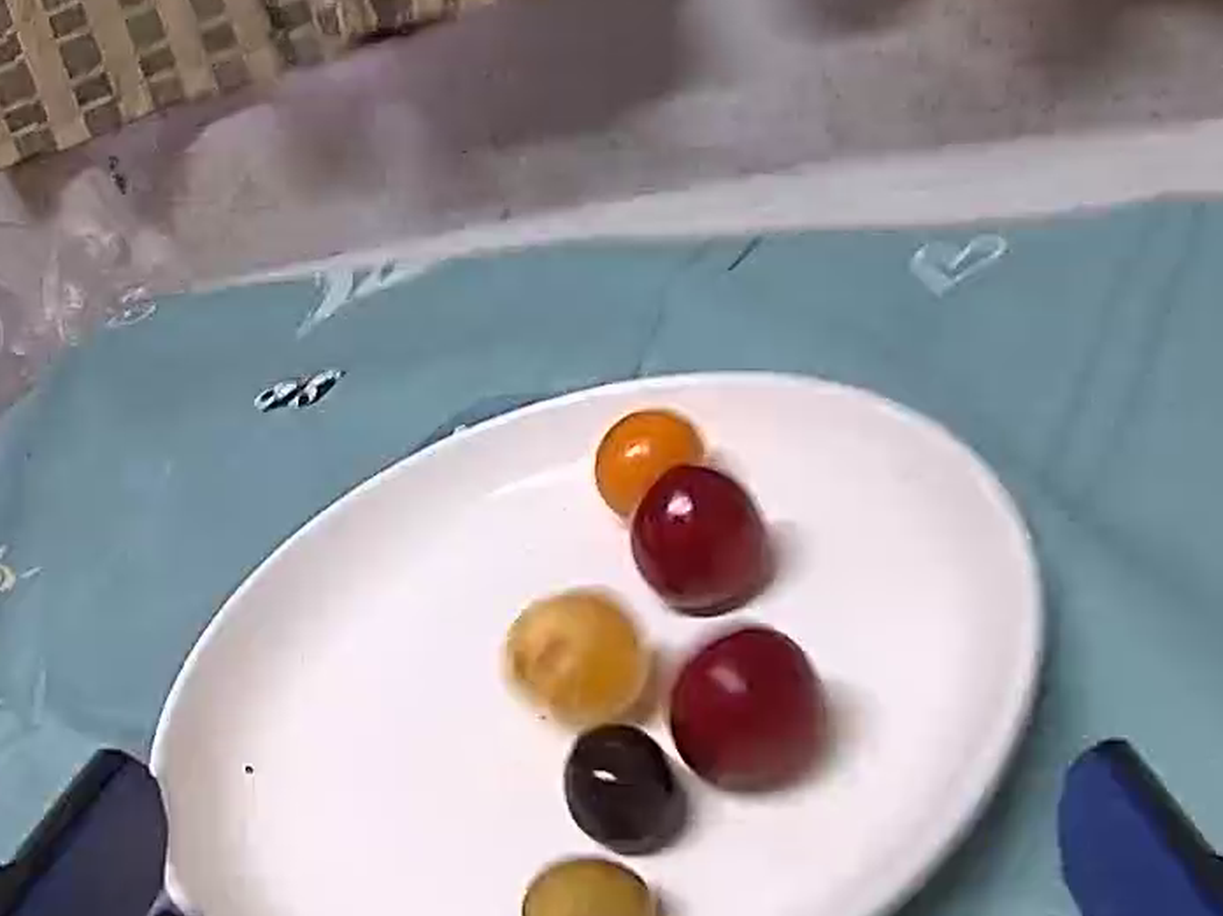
The way the white oval plate at x=365, y=795 must go, vertically in the frame, to land at the dark cherry-like fruit at x=697, y=527 is up.
The side of the image the white oval plate at x=365, y=795 must move toward to reach the dark cherry-like fruit at x=697, y=527 is the right.
